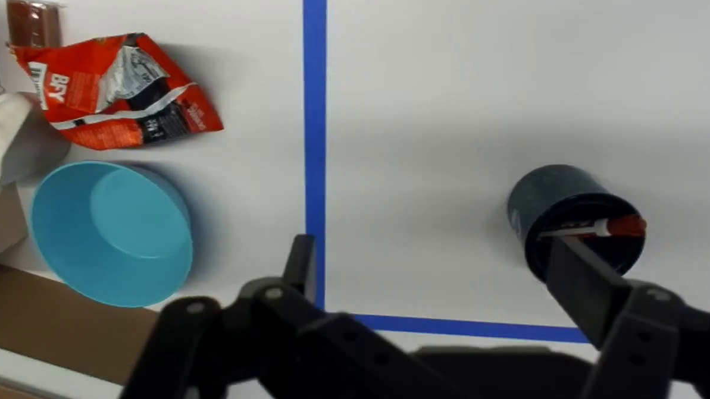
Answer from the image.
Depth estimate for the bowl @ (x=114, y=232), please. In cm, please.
53.1 centimetres
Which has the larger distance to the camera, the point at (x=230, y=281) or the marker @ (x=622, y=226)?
the point at (x=230, y=281)
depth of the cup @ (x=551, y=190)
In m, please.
0.417 metres
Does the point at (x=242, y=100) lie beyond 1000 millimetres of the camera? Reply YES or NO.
NO
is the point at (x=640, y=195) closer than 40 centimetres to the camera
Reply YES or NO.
NO
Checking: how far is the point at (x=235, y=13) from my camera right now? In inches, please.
16.8 inches
